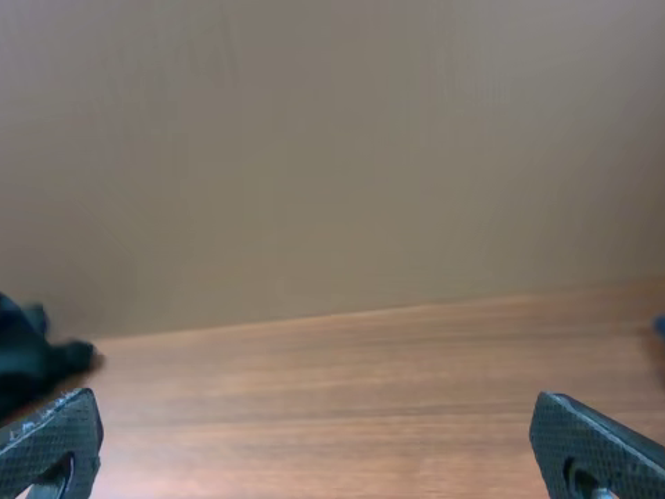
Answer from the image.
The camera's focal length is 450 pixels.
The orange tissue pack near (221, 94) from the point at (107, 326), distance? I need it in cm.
This image doesn't seem to have an orange tissue pack in it.

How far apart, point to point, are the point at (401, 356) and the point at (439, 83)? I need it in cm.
32.4 cm.

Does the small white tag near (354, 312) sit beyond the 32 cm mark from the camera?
This image doesn't seem to have a small white tag in it.

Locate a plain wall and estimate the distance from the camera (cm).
(331, 154), 58.1 cm

